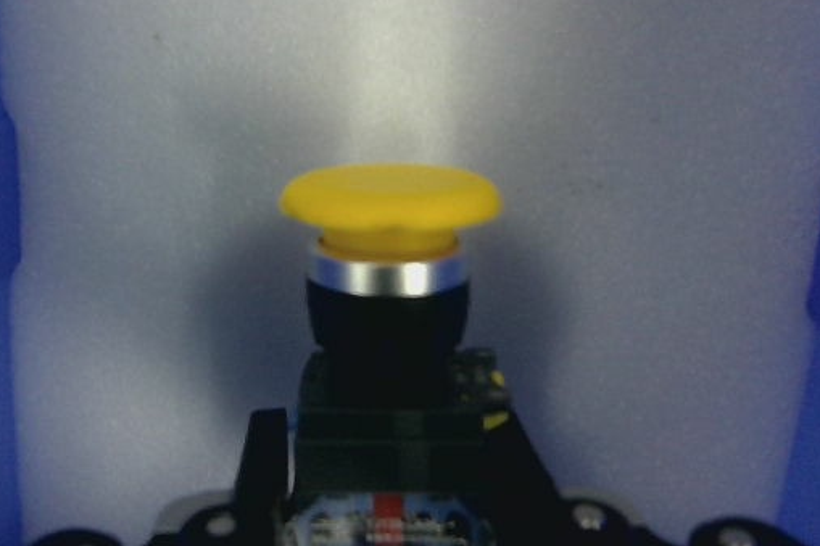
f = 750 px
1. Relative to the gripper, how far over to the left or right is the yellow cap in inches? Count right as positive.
-0.1
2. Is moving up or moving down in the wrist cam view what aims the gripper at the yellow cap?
up
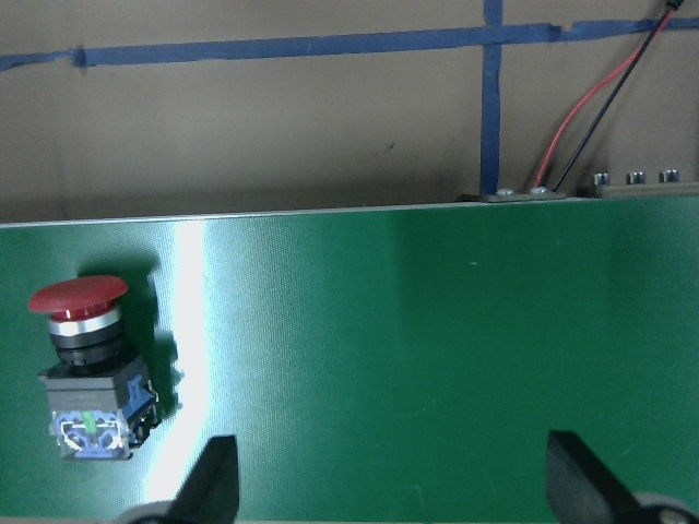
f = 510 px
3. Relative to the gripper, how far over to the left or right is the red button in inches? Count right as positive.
-5.0
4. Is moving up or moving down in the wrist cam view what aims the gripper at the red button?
up
